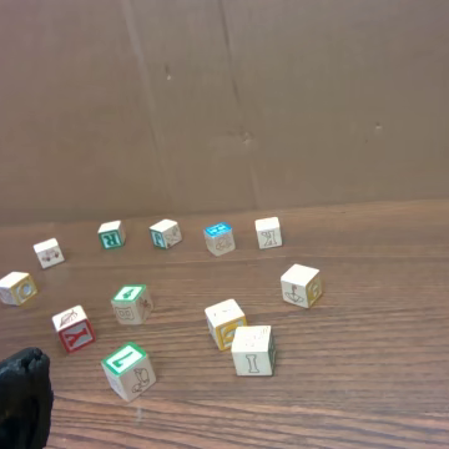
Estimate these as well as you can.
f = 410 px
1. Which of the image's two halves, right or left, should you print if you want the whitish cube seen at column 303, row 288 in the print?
Right.
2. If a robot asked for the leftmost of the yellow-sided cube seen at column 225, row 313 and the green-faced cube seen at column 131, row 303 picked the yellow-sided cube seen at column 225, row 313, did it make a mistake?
Yes.
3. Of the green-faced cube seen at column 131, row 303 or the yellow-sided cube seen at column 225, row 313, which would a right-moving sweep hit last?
The yellow-sided cube.
